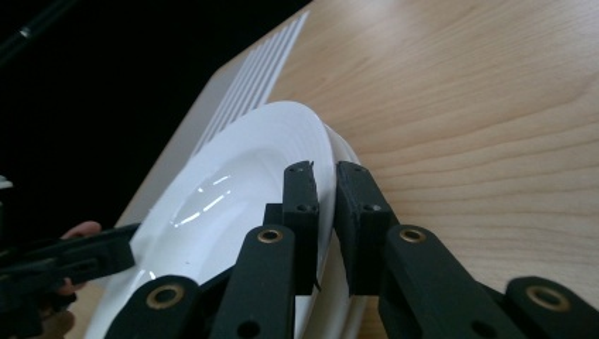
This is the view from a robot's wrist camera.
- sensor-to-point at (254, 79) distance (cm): 46
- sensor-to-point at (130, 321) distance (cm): 5
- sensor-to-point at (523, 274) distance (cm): 11
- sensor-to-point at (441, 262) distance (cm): 6
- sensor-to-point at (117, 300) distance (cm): 21
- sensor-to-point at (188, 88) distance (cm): 117
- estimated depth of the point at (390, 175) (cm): 17
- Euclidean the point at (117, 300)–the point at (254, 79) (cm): 34
